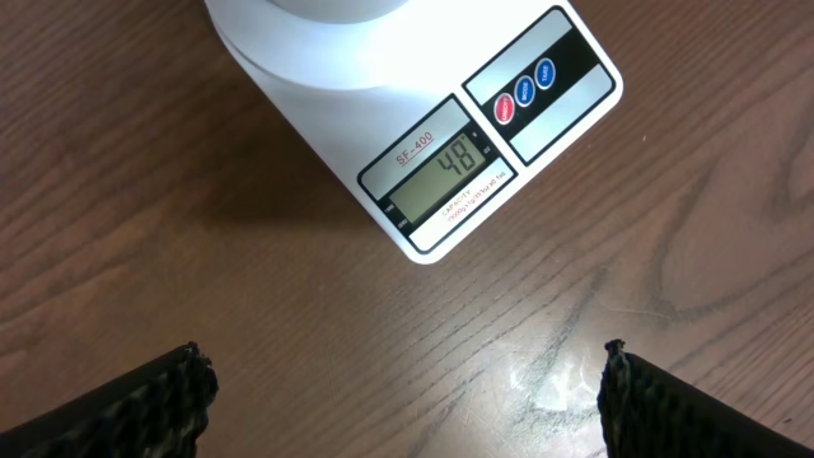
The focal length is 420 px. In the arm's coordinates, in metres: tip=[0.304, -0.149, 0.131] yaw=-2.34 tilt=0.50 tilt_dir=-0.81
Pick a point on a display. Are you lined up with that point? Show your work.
Display: pixel (459, 159)
Spot straight below the gripper: (403, 299)
Gap right in the image ≈ 0.030 m
Gap up in the image ≈ 0.076 m
Image right, in the arm's axes = (cos(yaw), sin(yaw)) = (cos(-2.34), sin(-2.34)) = (-0.696, -0.718)
Image up, in the arm's axes = (-sin(yaw), cos(yaw)) = (0.718, -0.696)
Move = gap right × image right + gap up × image up = 0.030 × (-0.696, -0.718) + 0.076 × (0.718, -0.696) = (0.034, -0.074) m
New position = tip + move = (0.304, -0.149) + (0.034, -0.074) = (0.338, -0.223) m
Distance to move = √(0.034² + (-0.074)²) = 0.081 m
Lined up (within 0.02 m)? 0.081 ≥ 0.02, so no
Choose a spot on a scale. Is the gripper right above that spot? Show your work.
Scale: pixel (439, 93)
Spot straight below the gripper: (403, 299)
Gap right in the image ≈ 0.018 m
Gap up in the image ≈ 0.109 m
Image right, in the arm's axes = (cos(yaw), sin(yaw)) = (cos(-2.34), sin(-2.34)) = (-0.696, -0.718)
Image up, in the arm's axes = (-sin(yaw), cos(yaw)) = (0.718, -0.696)
Move = gap right × image right + gap up × image up = 0.018 × (-0.696, -0.718) + 0.109 × (0.718, -0.696) = (0.066, -0.089) m
New position = tip + move = (0.304, -0.149) + (0.066, -0.089) = (0.370, -0.238) m
Distance to move = √(0.066² + (-0.089)²) = 0.111 m
Lined up (within 0.02 m)? 0.111 ≥ 0.02, so no
